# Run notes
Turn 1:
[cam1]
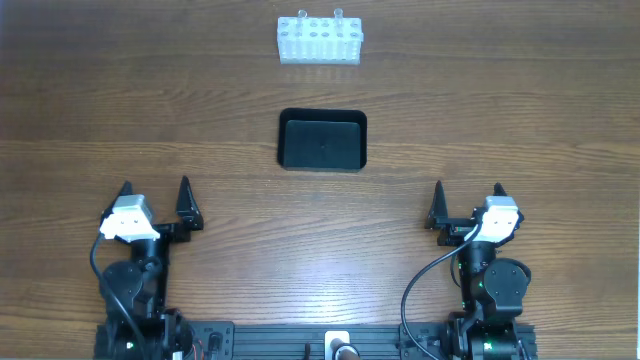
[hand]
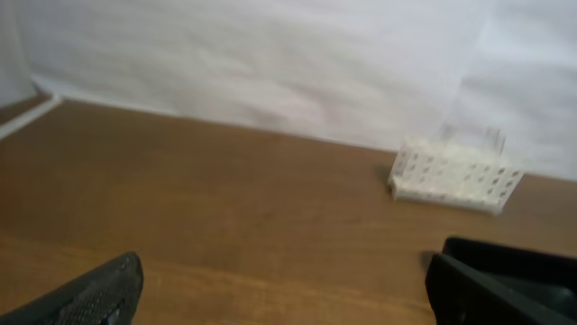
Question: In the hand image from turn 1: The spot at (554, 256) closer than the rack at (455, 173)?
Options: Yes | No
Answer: Yes

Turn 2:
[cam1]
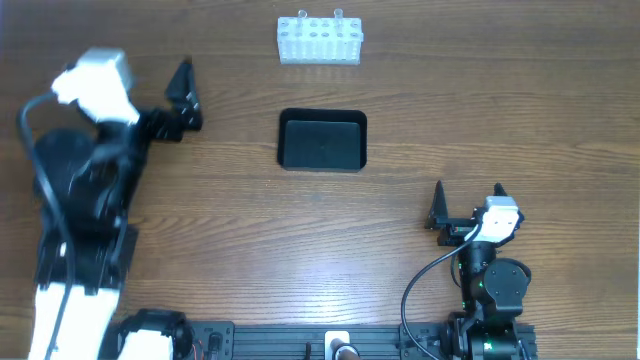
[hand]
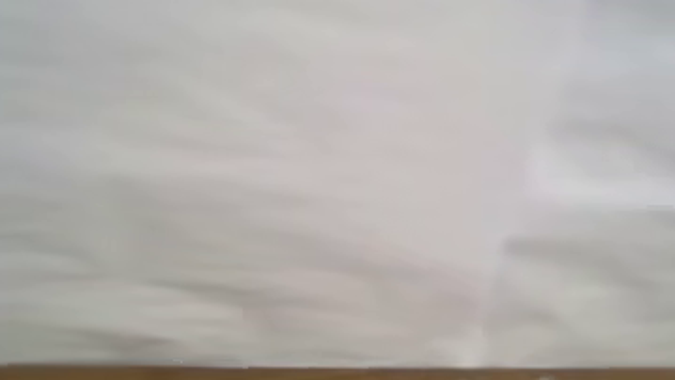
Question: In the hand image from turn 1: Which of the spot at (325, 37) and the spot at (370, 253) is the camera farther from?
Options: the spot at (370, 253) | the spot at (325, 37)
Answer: the spot at (325, 37)

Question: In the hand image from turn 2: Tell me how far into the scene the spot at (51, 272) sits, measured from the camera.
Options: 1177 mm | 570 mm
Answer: 570 mm

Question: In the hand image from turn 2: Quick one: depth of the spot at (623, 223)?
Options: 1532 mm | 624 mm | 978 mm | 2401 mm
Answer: 624 mm

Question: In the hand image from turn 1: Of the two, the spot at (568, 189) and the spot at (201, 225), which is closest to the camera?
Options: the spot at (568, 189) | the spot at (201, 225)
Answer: the spot at (201, 225)

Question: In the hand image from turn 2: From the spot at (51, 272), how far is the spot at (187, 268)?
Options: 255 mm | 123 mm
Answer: 123 mm

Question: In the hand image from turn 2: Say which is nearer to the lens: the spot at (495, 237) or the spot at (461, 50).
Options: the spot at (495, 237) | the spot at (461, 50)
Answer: the spot at (461, 50)

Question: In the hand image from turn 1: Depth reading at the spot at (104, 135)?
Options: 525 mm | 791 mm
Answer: 525 mm

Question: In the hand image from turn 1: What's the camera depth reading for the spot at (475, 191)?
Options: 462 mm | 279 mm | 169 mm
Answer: 462 mm

